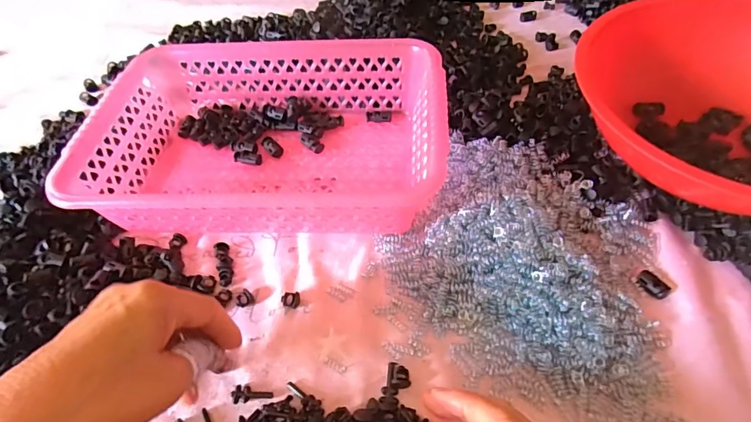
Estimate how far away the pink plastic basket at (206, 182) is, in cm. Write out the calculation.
Endpoints: (63, 148), (450, 146)
Real span ≈ 36.1 cm
Span in the image = √((450 - 63)² + (148 - 146)²) = 387 px
Focal length ≈ 450 px
Depth = focal length · real span / span in the image = 450 · 36.1 / 387 = 42.0 cm
